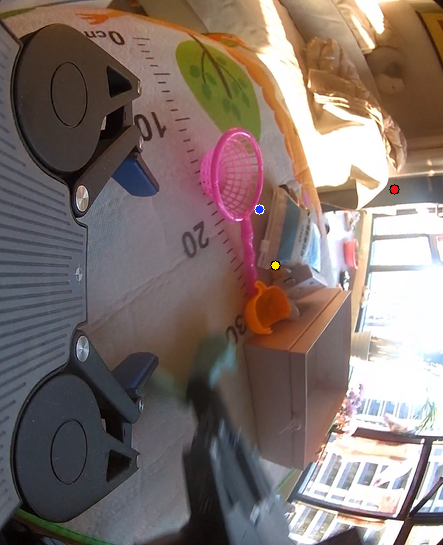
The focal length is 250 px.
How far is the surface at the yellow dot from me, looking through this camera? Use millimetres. 260
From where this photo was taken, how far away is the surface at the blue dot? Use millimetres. 281
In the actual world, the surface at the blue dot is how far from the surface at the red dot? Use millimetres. 1287
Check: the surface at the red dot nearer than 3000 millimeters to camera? yes
